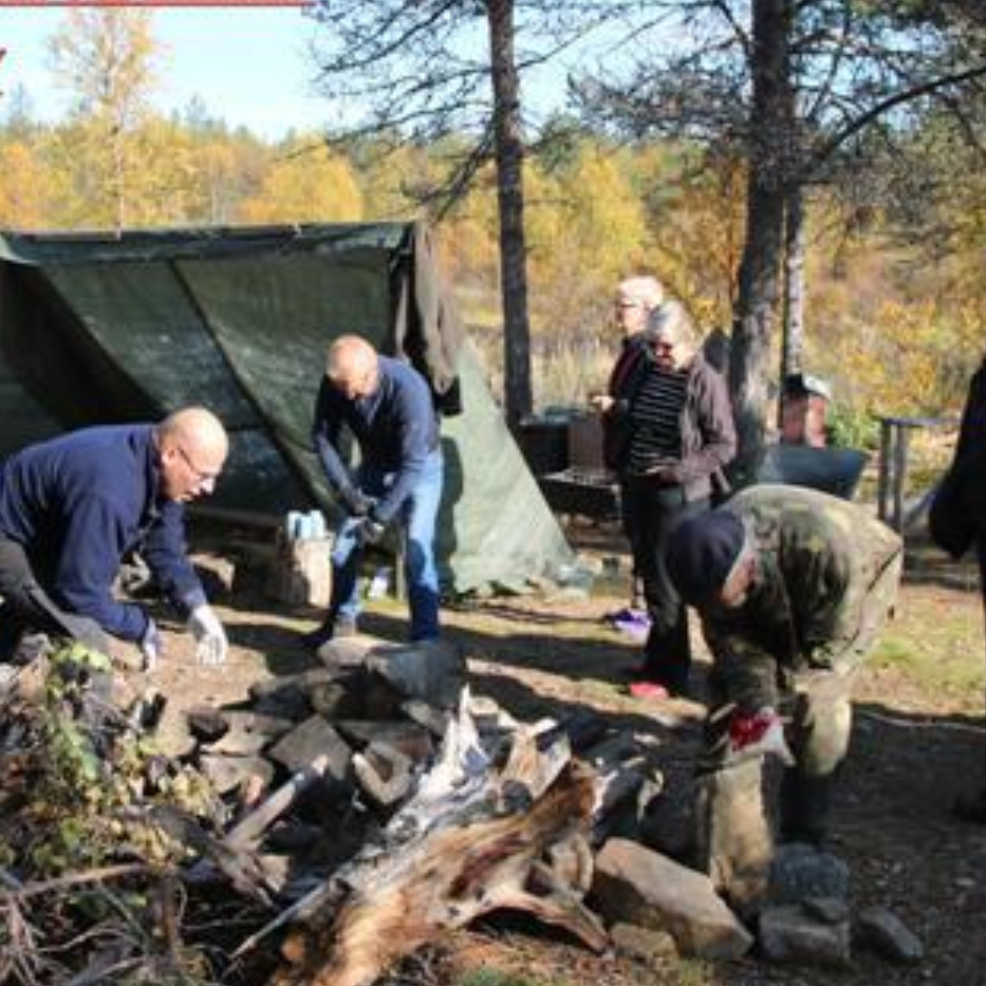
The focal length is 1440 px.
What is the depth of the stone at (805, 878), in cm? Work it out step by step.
Edge pixels: (769, 874), (849, 874)
True size: about 19.9 cm
Apparent size = 849 - 769 = 80 px
Depth = focal length * true size / apparent size = 1440 * 19.9 / 80 = 358.2 cm
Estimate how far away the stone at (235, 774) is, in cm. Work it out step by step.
Edge pixels: (197, 767), (273, 770)
True size: about 21.7 cm
Apparent size = sqrt((273 - 197)^2 + (770 - 767)^2) = 76 px
Depth = focal length * true size / apparent size = 1440 * 21.7 / 76 = 411.2 cm
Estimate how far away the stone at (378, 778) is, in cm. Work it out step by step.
Edge pixels: (382, 746), (382, 810)
True size: about 17.5 cm
Apparent size = 810 - 746 = 64 px
Depth = focal length * true size / apparent size = 1440 * 17.5 / 64 = 393.8 cm
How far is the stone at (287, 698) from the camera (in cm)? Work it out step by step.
Edge pixels: (247, 694), (329, 682)
True size: about 27.1 cm
Apparent size = sqrt((329 - 247)^2 + (694 - 682)^2) = 83 px
Depth = focal length * true size / apparent size = 1440 * 27.1 / 83 = 470.2 cm
